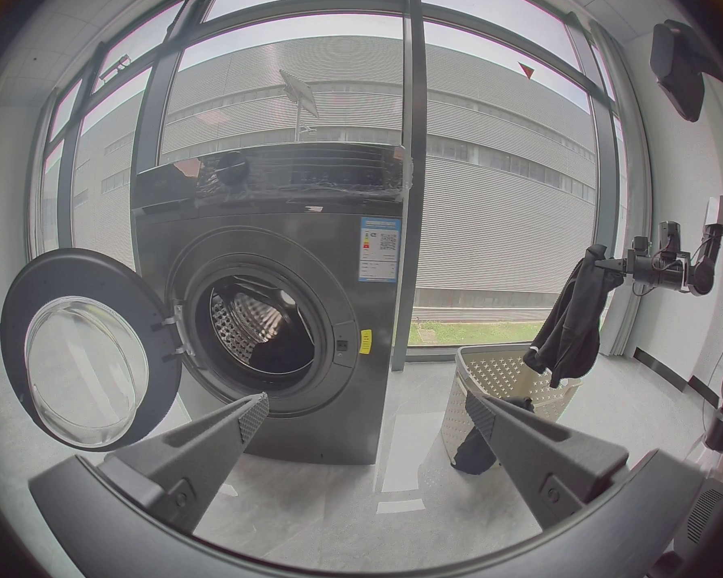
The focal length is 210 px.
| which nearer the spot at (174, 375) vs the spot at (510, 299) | The spot at (174, 375). |
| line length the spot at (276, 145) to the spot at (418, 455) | 91 centimetres. |
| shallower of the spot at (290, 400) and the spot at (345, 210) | The spot at (345, 210). |
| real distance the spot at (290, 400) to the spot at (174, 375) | 28 centimetres. |
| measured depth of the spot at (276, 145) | 30 centimetres. |
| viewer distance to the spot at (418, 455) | 58 centimetres. |
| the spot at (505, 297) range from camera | 110 centimetres. |
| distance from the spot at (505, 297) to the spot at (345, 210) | 119 centimetres. |
